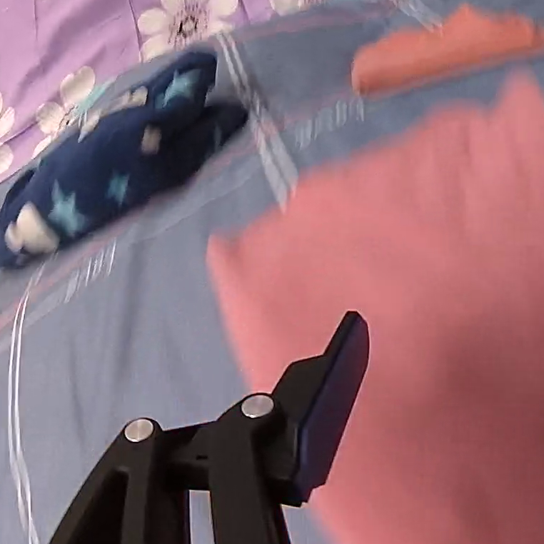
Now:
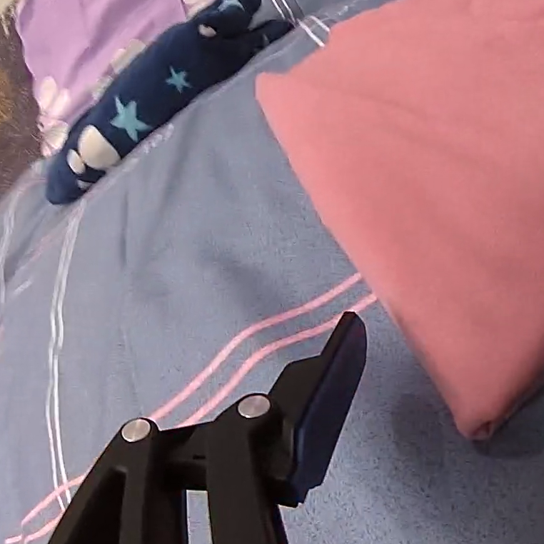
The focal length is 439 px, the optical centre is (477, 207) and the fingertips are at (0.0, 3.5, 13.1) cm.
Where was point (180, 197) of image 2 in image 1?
[134, 378]
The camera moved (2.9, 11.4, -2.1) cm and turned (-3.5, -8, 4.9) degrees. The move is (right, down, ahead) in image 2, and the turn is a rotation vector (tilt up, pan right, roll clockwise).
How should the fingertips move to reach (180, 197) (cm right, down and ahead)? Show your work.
Match in image 1: (134, 378)
Lens distortion: too large to triangulate
Depth by eye ≈ 24.1 cm
Right of the camera ≈ -19.6 cm
Down from the camera ≈ -0.7 cm
From the fingertips = (right, down, depth) − fingertips = (-19.6, -0.7, 24.1) − (0.0, 3.5, 13.1) = (-19.6, -4.2, 11.0) cm
Between the fingers? no
